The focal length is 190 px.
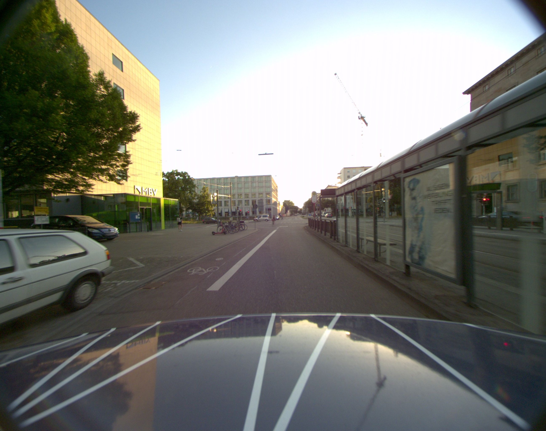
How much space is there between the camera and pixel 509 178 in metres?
25.0

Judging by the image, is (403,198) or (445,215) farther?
(403,198)

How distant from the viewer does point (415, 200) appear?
3.61 m

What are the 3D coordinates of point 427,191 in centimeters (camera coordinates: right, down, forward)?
(262, -44, 327)

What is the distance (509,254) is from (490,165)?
6.55m

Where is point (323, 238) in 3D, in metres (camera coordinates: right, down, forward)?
(3.07, 1.27, 11.84)

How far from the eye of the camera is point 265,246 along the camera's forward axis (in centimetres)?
1039

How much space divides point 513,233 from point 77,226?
83.6 feet

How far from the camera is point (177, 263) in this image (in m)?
7.00

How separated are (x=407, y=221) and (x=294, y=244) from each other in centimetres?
748

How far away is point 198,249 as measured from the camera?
958 cm

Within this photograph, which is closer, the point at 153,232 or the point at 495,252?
the point at 495,252

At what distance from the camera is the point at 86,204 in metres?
19.0

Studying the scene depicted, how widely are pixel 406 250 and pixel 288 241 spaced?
8.22 m

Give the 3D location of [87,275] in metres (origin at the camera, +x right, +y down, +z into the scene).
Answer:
(-3.37, 1.05, 3.46)

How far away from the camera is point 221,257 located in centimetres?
783

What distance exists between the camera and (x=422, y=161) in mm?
3459

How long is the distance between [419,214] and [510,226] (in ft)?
51.3

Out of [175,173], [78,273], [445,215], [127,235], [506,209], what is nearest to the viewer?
[445,215]

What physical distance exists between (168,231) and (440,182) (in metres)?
21.9

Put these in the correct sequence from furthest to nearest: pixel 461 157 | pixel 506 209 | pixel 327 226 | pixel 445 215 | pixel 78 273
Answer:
pixel 506 209 → pixel 327 226 → pixel 78 273 → pixel 445 215 → pixel 461 157

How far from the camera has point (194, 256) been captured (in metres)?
8.20

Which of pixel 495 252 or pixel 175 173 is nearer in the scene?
pixel 495 252
